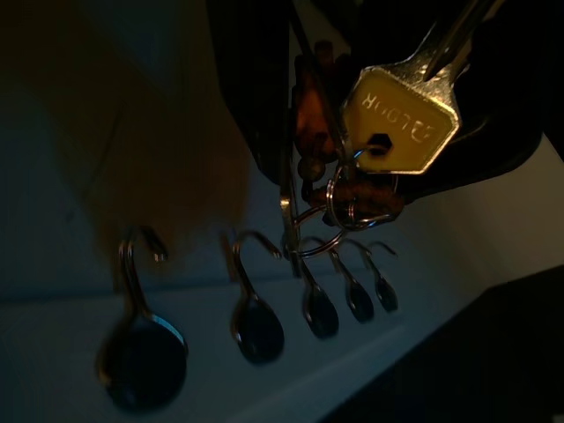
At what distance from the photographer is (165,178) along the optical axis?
0.381 feet

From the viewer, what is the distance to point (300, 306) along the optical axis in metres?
0.148

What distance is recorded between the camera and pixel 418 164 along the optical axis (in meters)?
0.074

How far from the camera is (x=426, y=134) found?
0.230 ft

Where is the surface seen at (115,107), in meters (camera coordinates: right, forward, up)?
(-0.054, 0.111, 0.037)

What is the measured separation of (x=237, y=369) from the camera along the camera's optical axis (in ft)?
0.363

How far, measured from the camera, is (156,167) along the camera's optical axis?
11.5 centimetres

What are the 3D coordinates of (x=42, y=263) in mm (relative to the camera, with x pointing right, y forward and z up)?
(-56, 81, -10)

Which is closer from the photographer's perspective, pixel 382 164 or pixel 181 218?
pixel 382 164

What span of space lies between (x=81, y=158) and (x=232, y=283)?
6.1cm

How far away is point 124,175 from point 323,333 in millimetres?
105

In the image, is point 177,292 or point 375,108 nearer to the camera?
point 375,108

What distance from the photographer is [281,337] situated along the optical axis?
133mm

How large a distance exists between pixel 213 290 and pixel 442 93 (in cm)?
8.6

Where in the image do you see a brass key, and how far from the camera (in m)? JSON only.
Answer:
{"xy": [404, 124], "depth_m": 0.071}

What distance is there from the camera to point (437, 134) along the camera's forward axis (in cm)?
6.9

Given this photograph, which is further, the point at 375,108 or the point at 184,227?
the point at 184,227

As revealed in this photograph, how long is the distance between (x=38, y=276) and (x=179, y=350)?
40 mm
